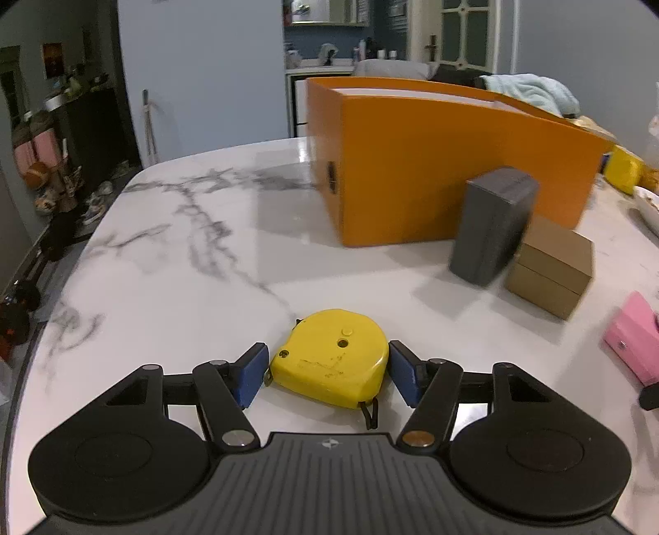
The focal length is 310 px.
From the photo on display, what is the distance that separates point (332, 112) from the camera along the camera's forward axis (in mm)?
201

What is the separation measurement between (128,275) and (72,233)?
7.499 feet

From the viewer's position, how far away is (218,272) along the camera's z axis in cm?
22.4

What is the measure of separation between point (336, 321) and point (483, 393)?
83mm

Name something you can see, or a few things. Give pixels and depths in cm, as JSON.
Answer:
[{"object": "marble table", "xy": [185, 255], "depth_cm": 24.2}, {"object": "yellow tape measure", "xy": [330, 359], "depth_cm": 13.7}]

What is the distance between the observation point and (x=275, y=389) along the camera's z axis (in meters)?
0.151

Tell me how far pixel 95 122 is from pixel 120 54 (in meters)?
0.924

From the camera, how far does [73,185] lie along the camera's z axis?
1.771 meters

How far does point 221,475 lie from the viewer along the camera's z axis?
47mm

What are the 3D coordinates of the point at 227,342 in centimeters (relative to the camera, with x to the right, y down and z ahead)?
(-6.1, 4.0, 17.5)

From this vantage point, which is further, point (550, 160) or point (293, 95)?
point (293, 95)

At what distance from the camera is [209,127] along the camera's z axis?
1530mm

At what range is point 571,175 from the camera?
8.84 inches

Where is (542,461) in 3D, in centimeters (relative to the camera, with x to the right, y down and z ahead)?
(4.4, 3.8, 4.3)

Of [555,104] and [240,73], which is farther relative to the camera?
[240,73]

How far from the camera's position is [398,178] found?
0.208 m

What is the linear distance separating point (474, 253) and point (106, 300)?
0.282 metres

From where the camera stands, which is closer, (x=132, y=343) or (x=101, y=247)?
(x=132, y=343)
